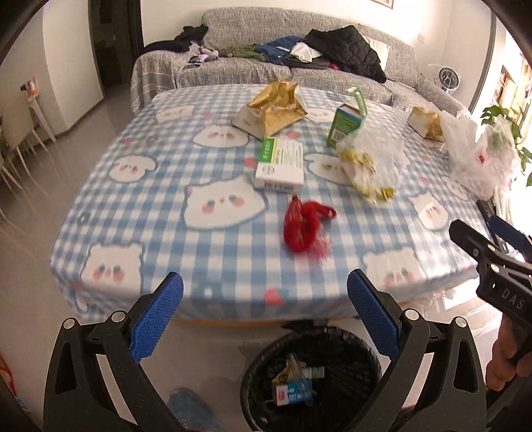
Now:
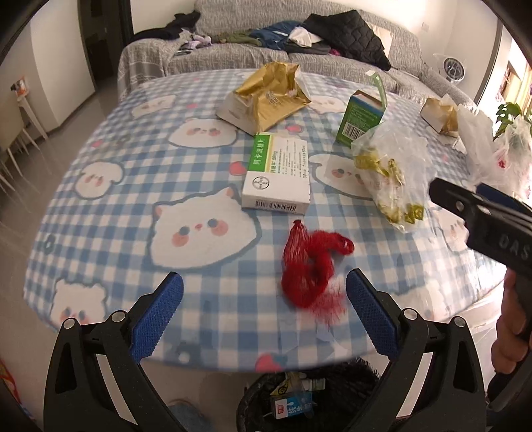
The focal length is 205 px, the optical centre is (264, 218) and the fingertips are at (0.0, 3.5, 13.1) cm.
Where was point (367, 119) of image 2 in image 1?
[350, 125]
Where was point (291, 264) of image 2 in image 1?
[290, 221]
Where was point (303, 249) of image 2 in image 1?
[299, 214]
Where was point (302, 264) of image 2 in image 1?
[297, 221]
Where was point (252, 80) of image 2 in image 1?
[261, 96]
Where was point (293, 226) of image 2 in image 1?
[291, 200]
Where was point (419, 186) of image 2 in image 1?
[389, 173]
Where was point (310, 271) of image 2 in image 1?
[304, 226]
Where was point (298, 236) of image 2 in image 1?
[295, 206]
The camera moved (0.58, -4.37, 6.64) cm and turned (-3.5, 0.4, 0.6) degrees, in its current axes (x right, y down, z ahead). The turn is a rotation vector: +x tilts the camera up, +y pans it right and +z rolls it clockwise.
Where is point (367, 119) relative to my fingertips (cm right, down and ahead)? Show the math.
In image 1: (350, 125)
Lens distortion: too large to triangulate
Depth ≈ 20.8 cm
Right of the camera ≈ 12.8 cm
Down from the camera ≈ -12.2 cm
Offset = (right, down, depth) - fingertips = (12.8, -12.2, 20.8) - (0.0, 3.5, 13.1) = (12.8, -15.7, 7.7) cm
Between the fingers? no
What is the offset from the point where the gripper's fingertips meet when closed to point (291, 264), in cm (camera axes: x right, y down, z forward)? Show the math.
In image 1: (290, 221)
Lens distortion: small
Without the rotation = (290, 221) rotated by (3.5, -0.4, -0.6) degrees = (289, 208)
Parallax in y = 208 - 264 = -56 px
Pixels from centre = 208 - 218 = -10 px
Depth = (focal length × move down - pixels from centre × move ahead) / parallax = (205 × (-4.37) - (-10) × 6.64) / (-56) = (-895.85 - (-66.4)) / (-56) = -829.45 / (-56) = 14.8 cm
Right of the camera = (x - centre x) × depth / focal length = (291 - 264) × 14.8 / 205 = 1.9 cm
Down from the camera = (y - centre y) × depth / focal length = (264 - 218) × 14.8 / 205 = 3.3 cm
Offset = (right, down, depth) - fingertips = (1.9, 3.3, 14.8) - (0.0, 3.5, 13.1) = (1.9, -0.2, 1.7) cm
Between the fingers? no
